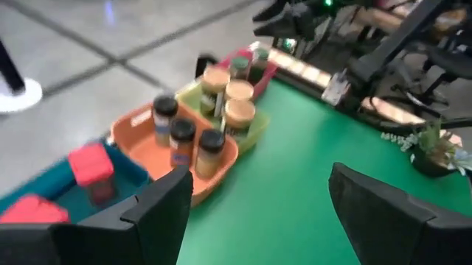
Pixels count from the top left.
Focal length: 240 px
Query: To centre the orange tray at [133, 128] by extending the frame, which side should I extend, right or left?
Result: left
Query: If a marble started at the blue tray at [53, 185] and rolled straight toward the right edge of the photo, would it cross the photo's centre line?
Result: yes
Query: To slide the blue tray at [53, 185] away from the centre of the photo, which side of it should I push, right or left?
Result: right
Query: For someone standing behind the camera and looking the same way, is the orange tray at [133, 128] to their right or left?
Result: left
